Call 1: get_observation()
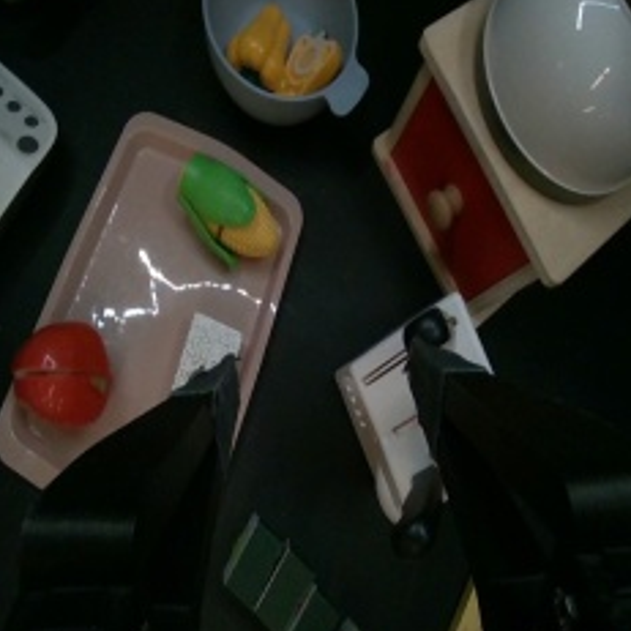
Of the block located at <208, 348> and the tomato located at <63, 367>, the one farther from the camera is the block.
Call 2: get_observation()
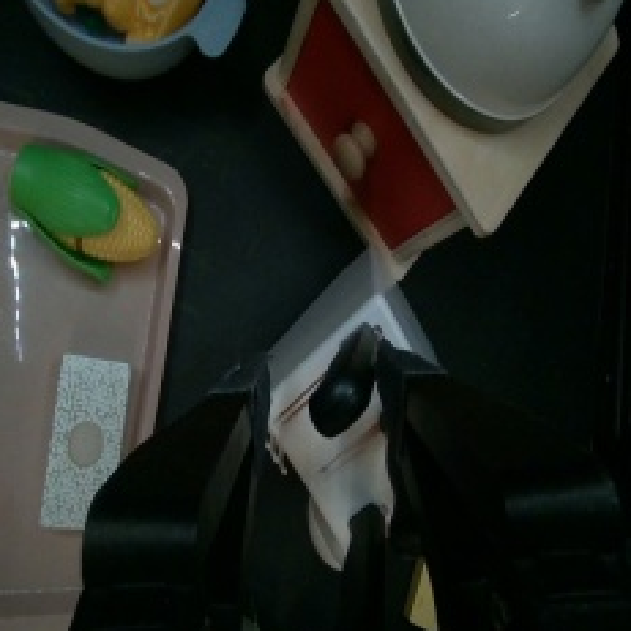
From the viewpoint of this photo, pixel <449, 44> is 8.0 inches away.
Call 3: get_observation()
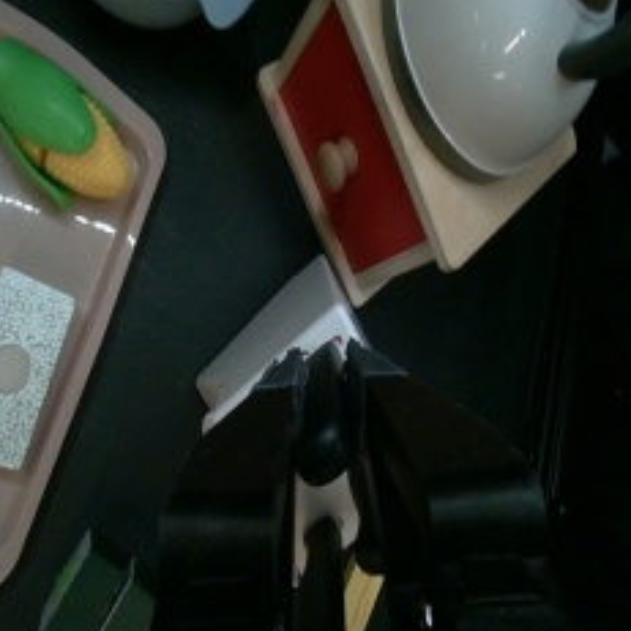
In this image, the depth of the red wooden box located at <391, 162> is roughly 10.1 inches.
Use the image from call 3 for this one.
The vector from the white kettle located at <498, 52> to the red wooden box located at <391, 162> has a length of 2.8 inches.
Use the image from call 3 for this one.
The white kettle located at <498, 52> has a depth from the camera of 8.1 inches.
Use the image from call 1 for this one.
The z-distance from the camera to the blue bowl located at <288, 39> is 14.7 inches.
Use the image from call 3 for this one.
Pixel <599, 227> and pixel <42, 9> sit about 21.8 inches from each other.
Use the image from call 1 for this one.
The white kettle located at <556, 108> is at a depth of 9.8 inches.
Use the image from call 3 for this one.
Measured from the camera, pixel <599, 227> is 19.6 inches away.
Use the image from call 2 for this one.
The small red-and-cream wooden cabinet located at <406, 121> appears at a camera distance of 9.1 inches.
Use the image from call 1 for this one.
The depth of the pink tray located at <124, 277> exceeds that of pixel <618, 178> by 2.4 inches.
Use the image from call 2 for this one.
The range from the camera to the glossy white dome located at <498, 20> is 7.6 inches.
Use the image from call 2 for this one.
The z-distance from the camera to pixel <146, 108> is 11.5 inches.
